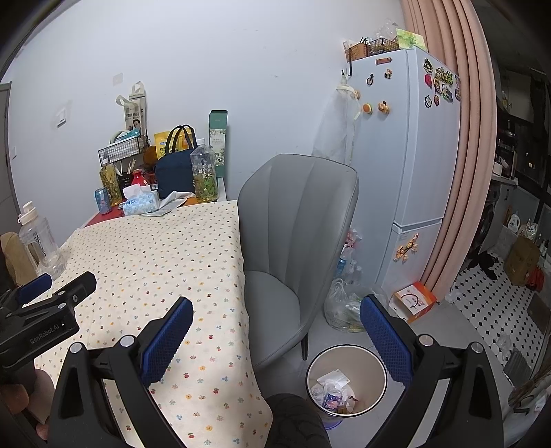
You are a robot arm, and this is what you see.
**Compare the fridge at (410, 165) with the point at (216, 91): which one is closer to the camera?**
It's the fridge at (410, 165).

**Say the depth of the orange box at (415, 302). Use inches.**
Maybe 41.3 in.

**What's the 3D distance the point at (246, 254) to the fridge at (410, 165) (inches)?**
~31.4 in

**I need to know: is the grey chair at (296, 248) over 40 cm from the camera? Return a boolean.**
true

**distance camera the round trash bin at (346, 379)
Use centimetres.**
It's about 63.4 cm away.

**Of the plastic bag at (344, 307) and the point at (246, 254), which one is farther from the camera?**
The plastic bag at (344, 307) is more distant.

